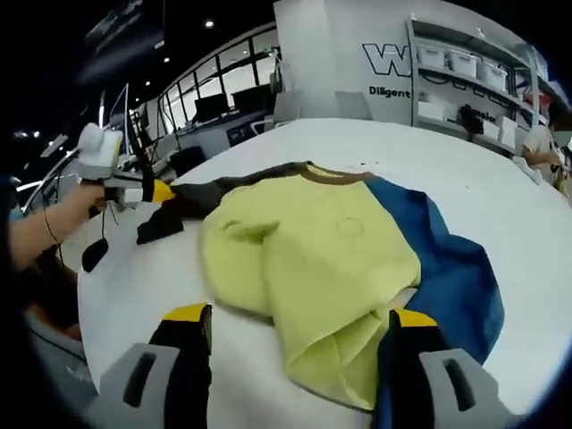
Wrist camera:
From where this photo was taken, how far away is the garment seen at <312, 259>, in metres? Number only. 0.138
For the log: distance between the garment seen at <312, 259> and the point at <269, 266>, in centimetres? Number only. 3.4
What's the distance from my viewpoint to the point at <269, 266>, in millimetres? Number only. 143
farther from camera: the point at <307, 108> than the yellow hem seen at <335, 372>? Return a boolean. True
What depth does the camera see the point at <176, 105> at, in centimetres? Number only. 390.5
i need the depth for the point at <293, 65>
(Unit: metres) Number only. 1.759
